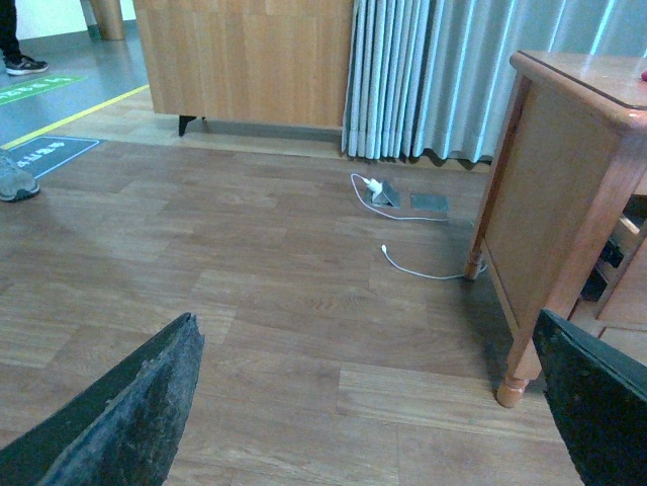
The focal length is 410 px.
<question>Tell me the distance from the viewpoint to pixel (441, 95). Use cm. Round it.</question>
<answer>157 cm</answer>
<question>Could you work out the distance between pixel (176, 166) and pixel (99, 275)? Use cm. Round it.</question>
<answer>68 cm</answer>
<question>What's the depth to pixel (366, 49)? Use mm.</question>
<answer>1459 mm</answer>
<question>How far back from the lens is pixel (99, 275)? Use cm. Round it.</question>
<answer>101 cm</answer>
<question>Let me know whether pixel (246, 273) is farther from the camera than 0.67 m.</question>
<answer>yes</answer>
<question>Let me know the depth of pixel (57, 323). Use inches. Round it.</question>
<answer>34 in</answer>
